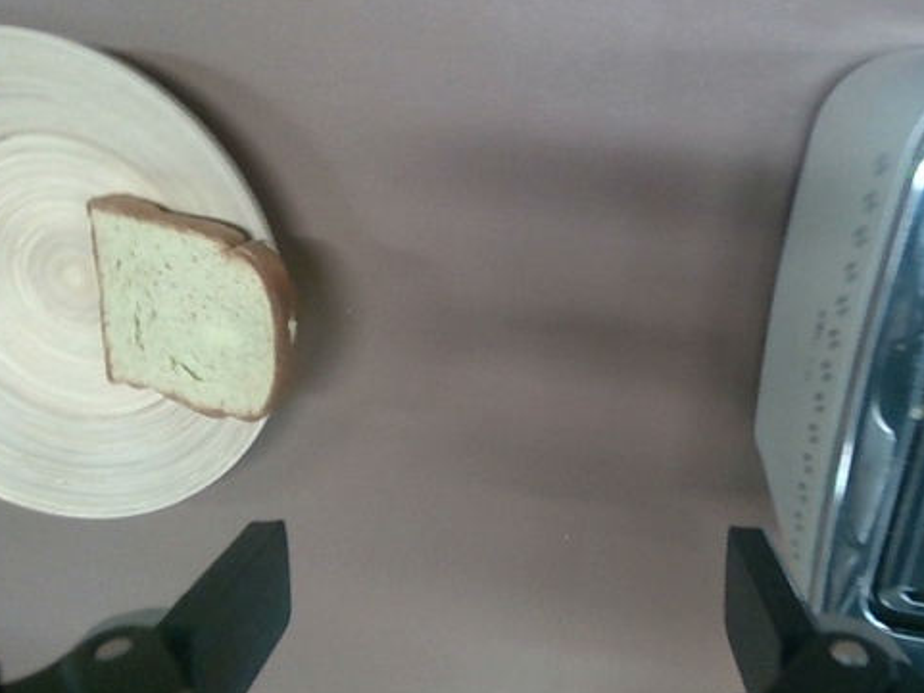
Prompt: How far are you from the toaster? Measure from the fingertips. Give it in centimetres. Format: JSON
Response: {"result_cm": 14.6}

Prompt: What is the separation between the fingertips and the bread (centimetres)? Format: JSON
Response: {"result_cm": 32.6}

